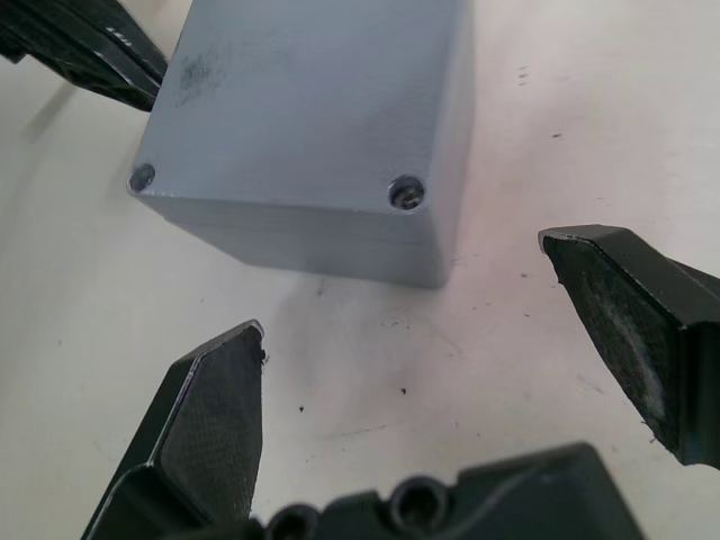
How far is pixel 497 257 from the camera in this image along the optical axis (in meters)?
0.13

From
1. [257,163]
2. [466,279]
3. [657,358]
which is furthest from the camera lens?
[466,279]

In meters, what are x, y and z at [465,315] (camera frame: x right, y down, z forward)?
(0.032, 0.015, 0.133)

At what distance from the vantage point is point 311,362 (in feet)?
0.44

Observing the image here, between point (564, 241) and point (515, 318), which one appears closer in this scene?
point (564, 241)

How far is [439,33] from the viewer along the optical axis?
0.314 feet

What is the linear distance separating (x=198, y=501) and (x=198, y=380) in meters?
0.02

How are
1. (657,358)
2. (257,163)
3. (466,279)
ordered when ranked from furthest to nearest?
(466,279) > (257,163) > (657,358)

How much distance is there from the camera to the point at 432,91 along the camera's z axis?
92 mm

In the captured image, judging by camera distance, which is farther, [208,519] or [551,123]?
[551,123]

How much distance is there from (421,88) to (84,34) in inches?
4.24

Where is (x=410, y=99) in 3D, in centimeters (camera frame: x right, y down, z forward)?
(1.0, -3.5, 9.2)

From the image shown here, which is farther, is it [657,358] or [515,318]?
[515,318]

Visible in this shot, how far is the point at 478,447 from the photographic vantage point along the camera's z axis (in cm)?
12.1

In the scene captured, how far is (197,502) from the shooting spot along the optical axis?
6.7 cm

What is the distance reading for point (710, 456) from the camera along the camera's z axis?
63mm

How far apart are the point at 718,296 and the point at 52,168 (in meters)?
0.21

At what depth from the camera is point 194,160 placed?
0.10 metres

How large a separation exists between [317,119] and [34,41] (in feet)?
0.38

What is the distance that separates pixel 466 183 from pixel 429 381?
0.06 meters

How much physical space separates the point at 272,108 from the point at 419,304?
7.1cm

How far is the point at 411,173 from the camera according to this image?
8.8 cm

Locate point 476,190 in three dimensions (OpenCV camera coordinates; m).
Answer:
(0.037, -0.024, 0.139)
